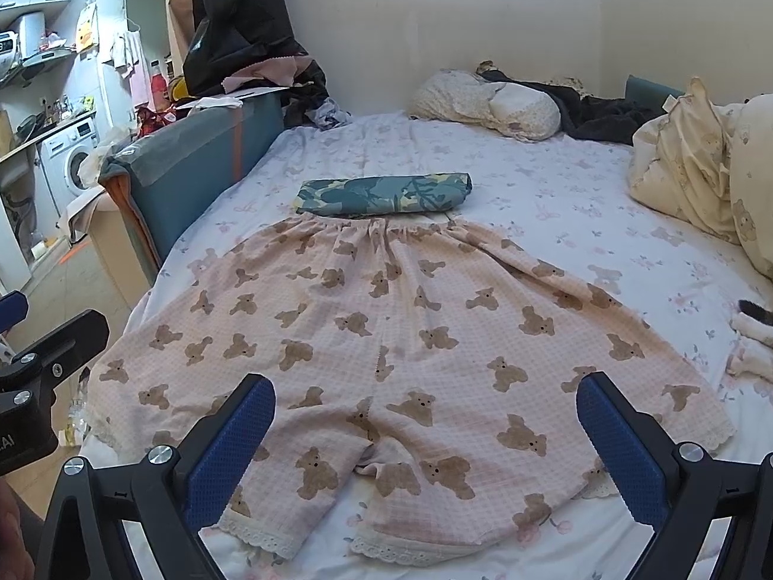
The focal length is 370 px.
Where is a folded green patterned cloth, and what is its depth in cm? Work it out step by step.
Position in the image: (385, 196)
Edges: (294, 201), (471, 191)
Size in pixels = √((471 − 294)² + (201 − 191)²) = 177 px
Actual size ≈ 31.2 cm
Depth = focal length × actual size ÷ size in pixels = 370 × 31.2 ÷ 177 = 65.2 cm
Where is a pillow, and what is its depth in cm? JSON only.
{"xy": [488, 107], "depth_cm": 110.4}
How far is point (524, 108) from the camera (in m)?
1.045
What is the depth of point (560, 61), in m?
1.410
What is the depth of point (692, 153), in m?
0.519
